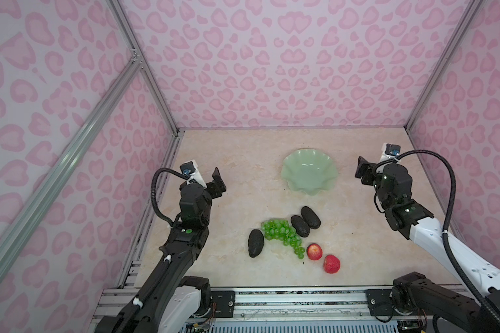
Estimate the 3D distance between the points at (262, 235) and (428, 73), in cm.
94.6
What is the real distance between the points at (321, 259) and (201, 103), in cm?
84.3
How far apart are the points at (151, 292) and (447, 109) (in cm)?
115.3
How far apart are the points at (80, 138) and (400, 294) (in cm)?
95.9
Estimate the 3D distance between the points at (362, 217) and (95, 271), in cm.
90.7
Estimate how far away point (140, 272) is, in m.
0.818
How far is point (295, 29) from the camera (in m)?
0.911
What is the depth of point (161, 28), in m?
0.891
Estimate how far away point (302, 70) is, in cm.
103.3
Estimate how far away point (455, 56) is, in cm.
93.9
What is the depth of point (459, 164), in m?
0.949
